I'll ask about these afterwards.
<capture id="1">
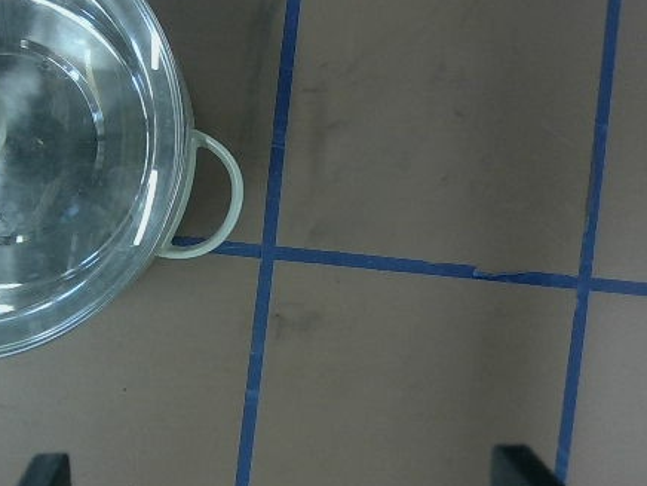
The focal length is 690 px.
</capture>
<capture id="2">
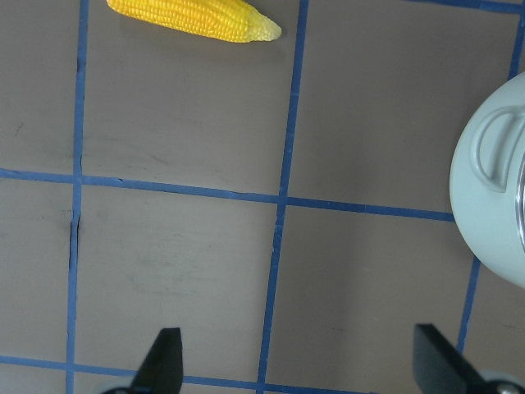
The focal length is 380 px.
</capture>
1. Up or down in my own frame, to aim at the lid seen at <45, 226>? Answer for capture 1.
Up
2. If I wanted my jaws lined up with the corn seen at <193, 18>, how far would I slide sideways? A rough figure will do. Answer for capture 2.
84mm to the left
